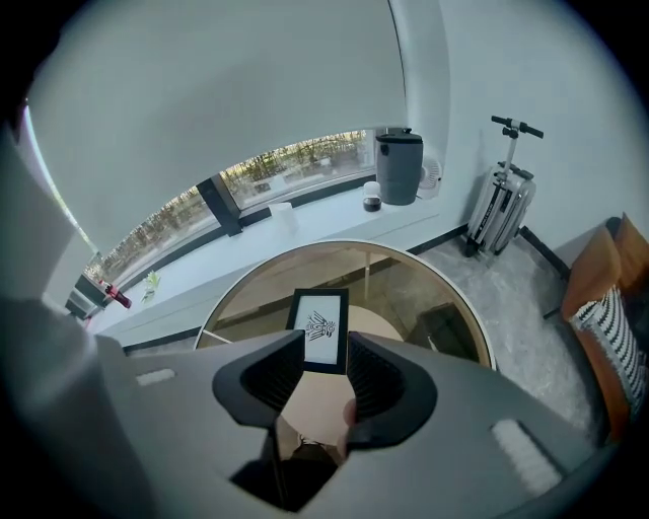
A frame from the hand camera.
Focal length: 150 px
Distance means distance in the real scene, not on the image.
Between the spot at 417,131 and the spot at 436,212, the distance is 15.2 in.
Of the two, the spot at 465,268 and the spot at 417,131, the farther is the spot at 465,268.
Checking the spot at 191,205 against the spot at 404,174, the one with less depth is the spot at 404,174.
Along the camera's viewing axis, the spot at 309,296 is 11.2 in out.
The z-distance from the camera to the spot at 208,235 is 26.4 in.
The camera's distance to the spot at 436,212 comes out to 25.1 in.
